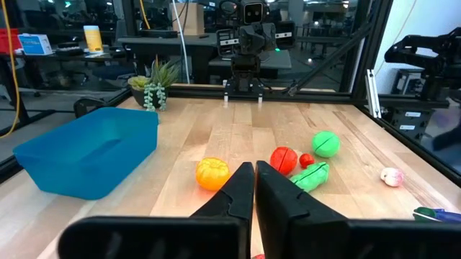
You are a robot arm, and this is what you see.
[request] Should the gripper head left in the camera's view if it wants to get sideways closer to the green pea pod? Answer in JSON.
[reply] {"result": "no"}
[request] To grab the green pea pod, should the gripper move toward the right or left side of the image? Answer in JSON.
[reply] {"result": "right"}
